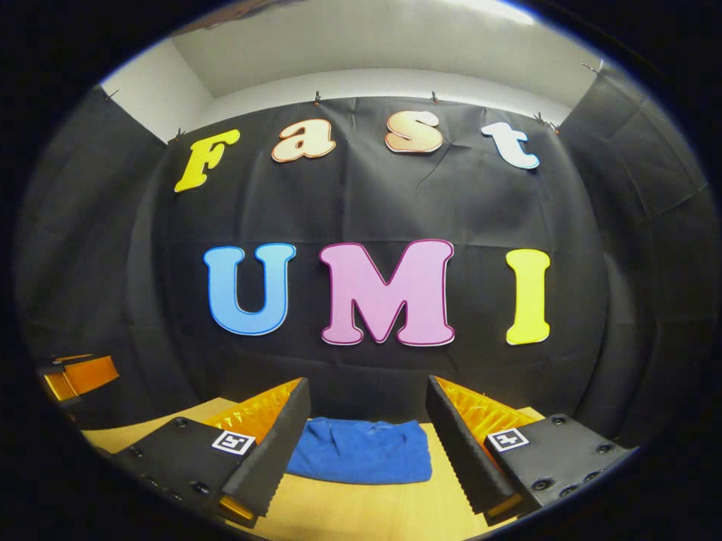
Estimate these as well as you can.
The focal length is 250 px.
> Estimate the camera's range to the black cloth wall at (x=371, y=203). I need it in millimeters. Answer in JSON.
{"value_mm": 651}
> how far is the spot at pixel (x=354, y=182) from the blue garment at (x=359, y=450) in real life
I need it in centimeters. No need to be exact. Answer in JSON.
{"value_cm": 83}
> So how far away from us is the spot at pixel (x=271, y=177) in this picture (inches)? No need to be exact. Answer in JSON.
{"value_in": 28}
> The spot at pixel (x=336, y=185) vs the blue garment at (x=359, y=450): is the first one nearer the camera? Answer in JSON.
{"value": false}
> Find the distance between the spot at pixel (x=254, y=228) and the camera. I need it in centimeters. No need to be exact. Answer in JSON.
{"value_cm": 68}
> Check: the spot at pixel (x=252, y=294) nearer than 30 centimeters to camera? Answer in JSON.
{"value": false}
